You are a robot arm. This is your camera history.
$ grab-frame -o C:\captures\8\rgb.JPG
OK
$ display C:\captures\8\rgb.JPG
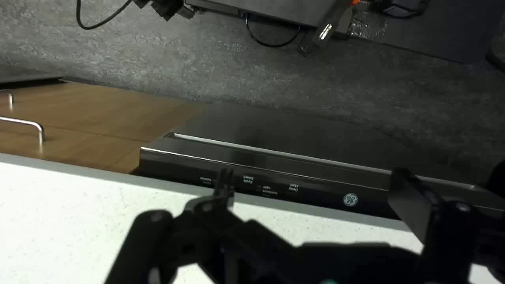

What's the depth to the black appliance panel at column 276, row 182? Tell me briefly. About 42.6 centimeters from the camera.
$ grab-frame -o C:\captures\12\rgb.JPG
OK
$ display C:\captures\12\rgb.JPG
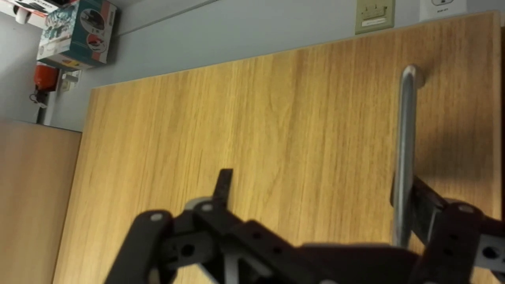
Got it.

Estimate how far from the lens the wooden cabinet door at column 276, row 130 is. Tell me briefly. The camera is 21.8 centimeters from the wooden cabinet door at column 276, row 130.
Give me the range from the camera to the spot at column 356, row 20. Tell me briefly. Its depth is about 60.1 centimeters.
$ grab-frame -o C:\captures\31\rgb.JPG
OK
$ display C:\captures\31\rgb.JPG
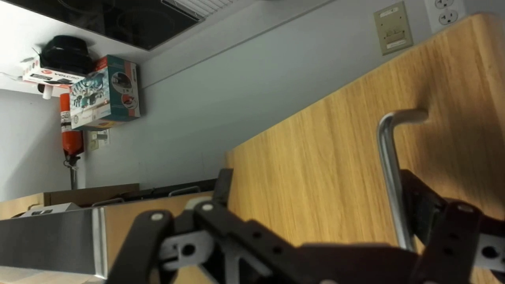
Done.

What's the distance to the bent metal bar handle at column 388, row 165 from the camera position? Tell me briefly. About 15.2 centimeters.
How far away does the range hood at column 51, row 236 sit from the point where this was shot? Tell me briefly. 39.5 centimeters or so.
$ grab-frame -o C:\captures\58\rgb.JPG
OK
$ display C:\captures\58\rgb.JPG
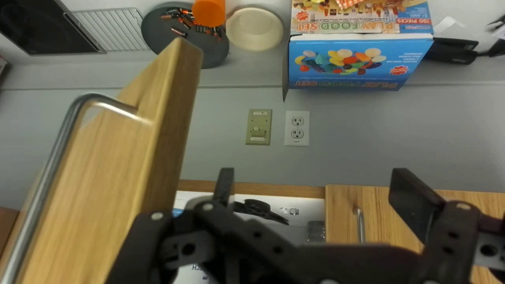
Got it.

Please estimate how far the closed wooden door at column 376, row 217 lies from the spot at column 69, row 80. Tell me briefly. 112.7 centimeters or so.
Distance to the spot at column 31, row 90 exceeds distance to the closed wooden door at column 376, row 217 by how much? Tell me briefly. The spot at column 31, row 90 is farther by 69.9 centimeters.
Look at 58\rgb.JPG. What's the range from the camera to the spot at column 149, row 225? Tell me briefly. Its depth is about 10.3 centimeters.
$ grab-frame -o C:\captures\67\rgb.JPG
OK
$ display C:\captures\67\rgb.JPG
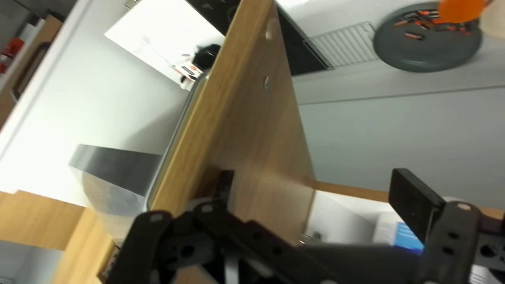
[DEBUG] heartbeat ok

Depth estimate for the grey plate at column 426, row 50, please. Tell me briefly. 82.6 centimeters or so.
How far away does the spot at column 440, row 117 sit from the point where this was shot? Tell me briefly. 82.4 centimeters or so.
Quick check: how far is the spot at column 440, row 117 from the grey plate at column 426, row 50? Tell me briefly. Approximately 19.3 centimeters.
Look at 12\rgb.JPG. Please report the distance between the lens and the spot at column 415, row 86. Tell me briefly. Close to 14.6 centimeters.
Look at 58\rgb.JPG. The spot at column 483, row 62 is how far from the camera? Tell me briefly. It's 84.0 centimeters away.
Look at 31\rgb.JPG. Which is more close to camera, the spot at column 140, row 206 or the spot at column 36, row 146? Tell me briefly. Closer: the spot at column 140, row 206
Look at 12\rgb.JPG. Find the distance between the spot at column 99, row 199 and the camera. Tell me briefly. About 35.9 centimeters from the camera.
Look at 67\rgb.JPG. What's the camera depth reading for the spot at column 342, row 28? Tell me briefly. 88.6 centimeters, roughly.
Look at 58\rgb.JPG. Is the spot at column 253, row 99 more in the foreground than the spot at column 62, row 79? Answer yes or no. yes
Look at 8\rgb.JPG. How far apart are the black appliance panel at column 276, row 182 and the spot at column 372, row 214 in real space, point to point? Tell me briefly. It comes to 14.9 centimeters.
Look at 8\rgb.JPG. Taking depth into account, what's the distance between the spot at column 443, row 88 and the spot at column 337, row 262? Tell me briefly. That's roughly 122.1 centimeters.
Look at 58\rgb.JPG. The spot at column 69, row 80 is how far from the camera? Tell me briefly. 106.1 centimeters or so.
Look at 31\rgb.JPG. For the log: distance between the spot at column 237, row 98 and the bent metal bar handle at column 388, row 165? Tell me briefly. About 88.1 centimeters, straight-line.
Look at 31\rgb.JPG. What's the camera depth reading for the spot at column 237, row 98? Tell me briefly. Depth: 100.8 centimeters.
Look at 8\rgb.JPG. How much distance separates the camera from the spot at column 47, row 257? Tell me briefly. Looks like 41.5 centimeters.
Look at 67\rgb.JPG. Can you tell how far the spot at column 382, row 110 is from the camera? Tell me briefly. 95.8 centimeters, roughly.
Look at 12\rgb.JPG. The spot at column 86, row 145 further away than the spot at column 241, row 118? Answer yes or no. yes
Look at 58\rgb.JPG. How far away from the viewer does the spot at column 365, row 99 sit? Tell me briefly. Approximately 85.1 centimeters.
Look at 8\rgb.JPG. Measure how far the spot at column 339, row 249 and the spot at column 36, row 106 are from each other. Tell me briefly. Around 78.0 centimeters.
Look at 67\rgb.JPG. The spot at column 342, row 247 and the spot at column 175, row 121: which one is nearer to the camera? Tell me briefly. The spot at column 342, row 247.
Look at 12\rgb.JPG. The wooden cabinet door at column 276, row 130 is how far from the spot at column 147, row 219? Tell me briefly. I get 13.1 centimeters.
